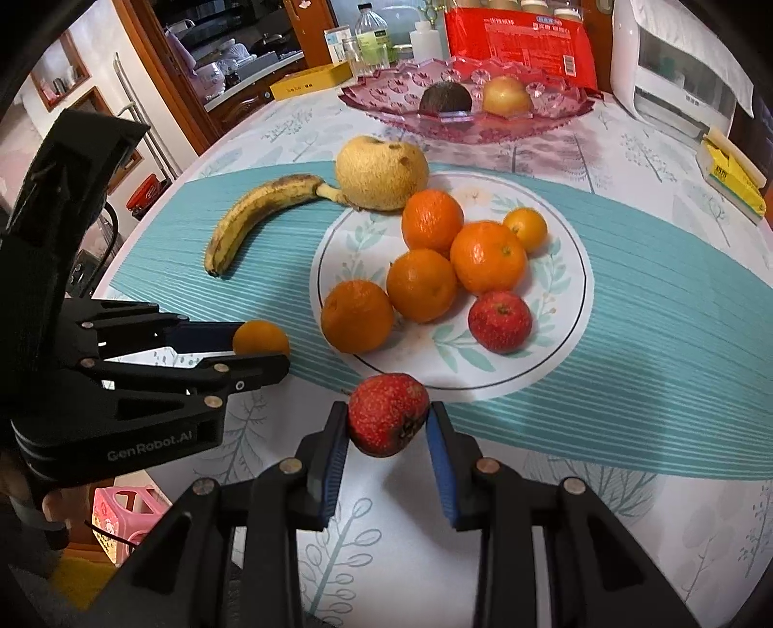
Q: If this image loads line by line from the bottom up, which of the bumpy red strawberry-like fruit at (387, 406) or the avocado appears on screen first?
A: The bumpy red strawberry-like fruit
Q: Does reaching the avocado with the camera take a longer move than reaching the bumpy red strawberry-like fruit at (387, 406)?
A: Yes
Q: If depth is the z coordinate along the optical axis, pointing away from the lens, is the depth of the avocado higher than that of the bumpy red strawberry-like fruit at (387, 406)?
A: Yes
Q: If a scanner read this picture from top to bottom, which of the avocado or the bumpy red strawberry-like fruit at (387, 406) would get scanned last?
A: The bumpy red strawberry-like fruit
